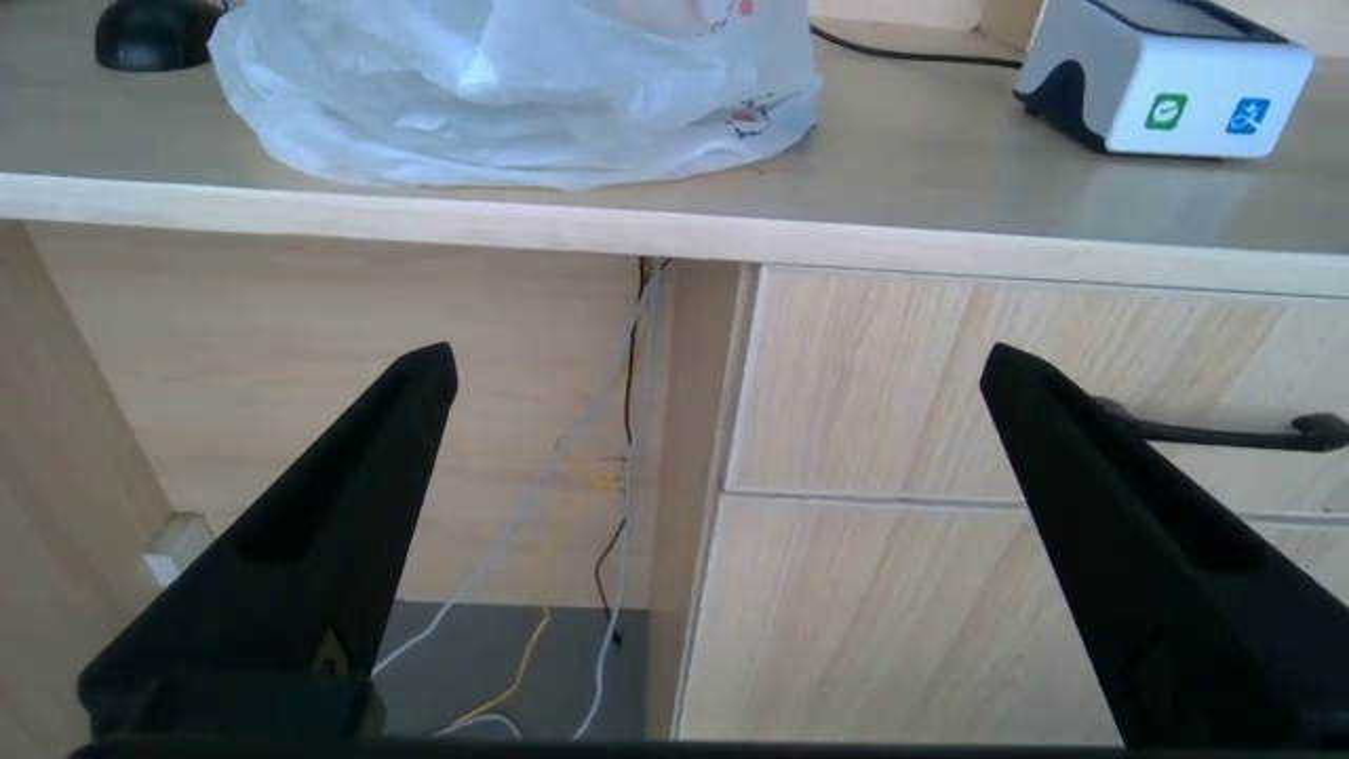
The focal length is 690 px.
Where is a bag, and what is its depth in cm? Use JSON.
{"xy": [555, 93], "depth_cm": 24.6}
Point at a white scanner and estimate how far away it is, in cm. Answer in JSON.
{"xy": [1160, 76], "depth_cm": 32.2}
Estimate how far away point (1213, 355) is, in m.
0.304
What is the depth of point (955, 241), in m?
0.279
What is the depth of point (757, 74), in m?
0.299
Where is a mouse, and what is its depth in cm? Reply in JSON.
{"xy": [152, 32], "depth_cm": 36.7}
